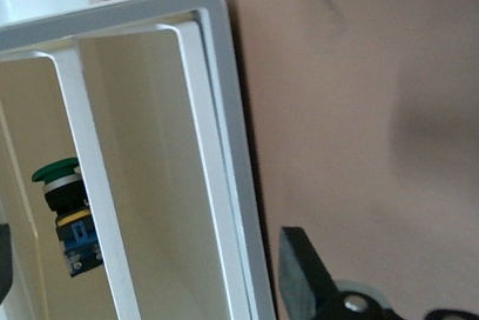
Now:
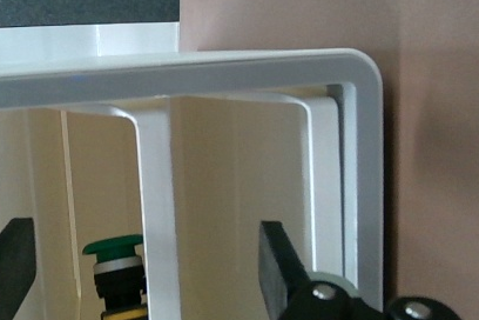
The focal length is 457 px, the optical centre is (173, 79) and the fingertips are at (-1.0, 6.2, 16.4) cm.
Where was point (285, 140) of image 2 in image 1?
[168, 61]
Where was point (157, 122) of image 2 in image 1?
[70, 57]
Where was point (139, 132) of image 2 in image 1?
[57, 66]
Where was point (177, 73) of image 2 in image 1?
[80, 17]
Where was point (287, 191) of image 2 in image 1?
[177, 105]
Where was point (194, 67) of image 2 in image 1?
[93, 11]
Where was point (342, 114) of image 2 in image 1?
[202, 33]
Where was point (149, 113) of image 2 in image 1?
[63, 51]
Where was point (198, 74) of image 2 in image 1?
[93, 17]
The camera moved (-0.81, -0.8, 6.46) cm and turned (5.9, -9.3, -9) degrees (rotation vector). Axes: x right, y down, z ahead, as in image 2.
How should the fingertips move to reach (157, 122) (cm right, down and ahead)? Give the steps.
In image 1: (70, 57)
Lens distortion: small
With the camera's turn undone = (70, 57) rotated by (-5.9, 9.3, 9) degrees = (147, 94)
Parallax in y = 94 - 122 = -28 px
Pixels from centre = 94 - 79 = 15 px
Depth = (focal length * move down - pixels from centre * move ahead) / parallax = (457 * (-0.8) - 15 * 6.46) / (-28) = (-365.6 - 96.9) / (-28) = -462.5 / (-28) = 16.5 cm
Right of the camera = (x - centre x) * depth / focal length = (157 - 173) * 16.5 / 457 = -0.6 cm
Down from the camera = (y - centre y) * depth / focal length = (122 - 79) * 16.5 / 457 = 1.6 cm
From the fingertips = (right, down, depth) - fingertips = (-0.6, 1.6, 16.5) - (-1.0, 6.2, 16.4) = (0.4, -4.6, 0.1) cm
If I closed now, would that point be between the fingertips? no
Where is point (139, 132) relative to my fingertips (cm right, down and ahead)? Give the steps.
In image 1: (57, 66)
Lens distortion: small
With the camera's turn undone = (57, 66) rotated by (-5.9, 9.3, 9) degrees = (133, 101)
Parallax in y = 101 - 132 = -31 px
Pixels from centre = 101 - 79 = 22 px
Depth = (focal length * move down - pixels from centre * move ahead) / parallax = (457 * (-0.8) - 22 * 6.46) / (-31) = (-365.6 - 142.12) / (-31) = -507.72 / (-31) = 16.4 cm
Right of the camera = (x - centre x) * depth / focal length = (139 - 173) * 16.4 / 457 = -1.2 cm
Down from the camera = (y - centre y) * depth / focal length = (132 - 79) * 16.4 / 457 = 1.9 cm
From the fingertips = (right, down, depth) - fingertips = (-1.2, 1.9, 16.4) - (-1.0, 6.2, 16.4) = (-0.2, -4.3, 0.0) cm
If I closed now, would that point be between the fingertips? no
